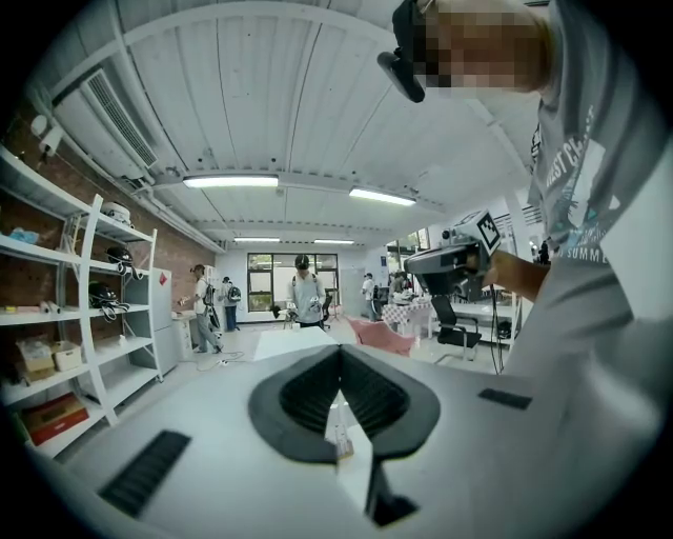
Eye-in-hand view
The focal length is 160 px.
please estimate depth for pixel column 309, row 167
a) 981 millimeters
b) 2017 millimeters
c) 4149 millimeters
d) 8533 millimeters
b) 2017 millimeters
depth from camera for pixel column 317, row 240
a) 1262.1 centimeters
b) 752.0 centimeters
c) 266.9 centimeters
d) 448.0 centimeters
d) 448.0 centimeters
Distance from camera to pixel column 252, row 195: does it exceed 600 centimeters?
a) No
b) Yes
a) No
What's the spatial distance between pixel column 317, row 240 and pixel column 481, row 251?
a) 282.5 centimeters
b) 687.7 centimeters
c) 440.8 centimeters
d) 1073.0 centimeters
c) 440.8 centimeters
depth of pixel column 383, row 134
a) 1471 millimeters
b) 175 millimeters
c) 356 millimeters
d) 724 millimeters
a) 1471 millimeters
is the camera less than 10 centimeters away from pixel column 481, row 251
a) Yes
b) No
b) No
